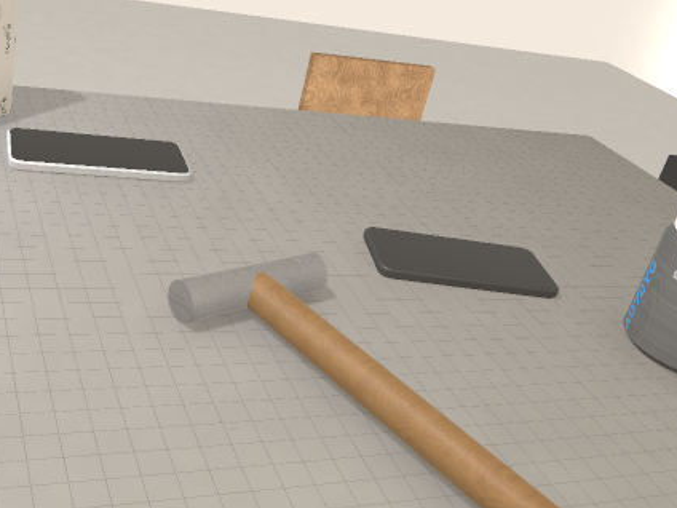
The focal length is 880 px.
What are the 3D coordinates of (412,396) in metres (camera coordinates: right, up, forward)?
(0.040, -0.077, 0.471)

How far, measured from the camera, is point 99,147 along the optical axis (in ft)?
2.323

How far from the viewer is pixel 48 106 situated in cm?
78.4

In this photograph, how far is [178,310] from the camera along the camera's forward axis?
0.525 metres

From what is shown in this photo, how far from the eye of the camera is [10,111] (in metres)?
0.745

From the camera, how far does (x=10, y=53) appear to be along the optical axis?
718mm

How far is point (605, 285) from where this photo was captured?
28.62 inches

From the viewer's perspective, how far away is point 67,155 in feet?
2.229

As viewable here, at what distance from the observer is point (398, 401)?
18.46 inches

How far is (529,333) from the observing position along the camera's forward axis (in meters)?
0.622

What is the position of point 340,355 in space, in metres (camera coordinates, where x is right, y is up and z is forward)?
(0.001, -0.057, 0.496)
